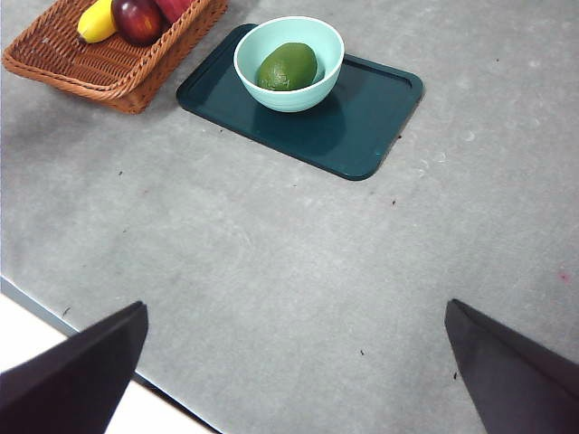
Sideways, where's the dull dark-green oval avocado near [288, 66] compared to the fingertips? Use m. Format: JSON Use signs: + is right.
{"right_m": -0.010}

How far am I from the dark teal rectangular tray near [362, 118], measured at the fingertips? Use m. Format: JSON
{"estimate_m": 0.373}

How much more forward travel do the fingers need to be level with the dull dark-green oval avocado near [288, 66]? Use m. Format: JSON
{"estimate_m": 0.366}

